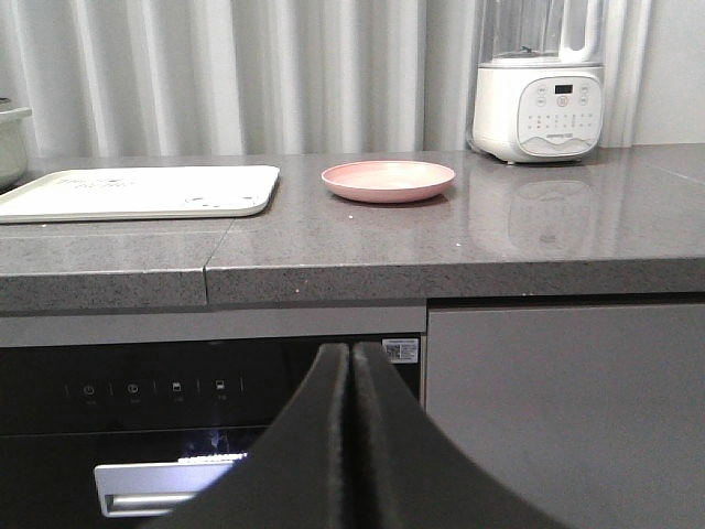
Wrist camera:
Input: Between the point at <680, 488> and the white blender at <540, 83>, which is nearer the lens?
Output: The point at <680, 488>, it seems.
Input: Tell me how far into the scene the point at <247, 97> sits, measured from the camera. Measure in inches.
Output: The depth is 44 in.
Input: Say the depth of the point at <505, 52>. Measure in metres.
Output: That's 1.08 m.
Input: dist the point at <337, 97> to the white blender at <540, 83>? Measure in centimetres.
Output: Around 41 cm.
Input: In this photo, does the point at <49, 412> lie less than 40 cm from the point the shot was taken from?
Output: no
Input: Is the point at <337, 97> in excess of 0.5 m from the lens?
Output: yes
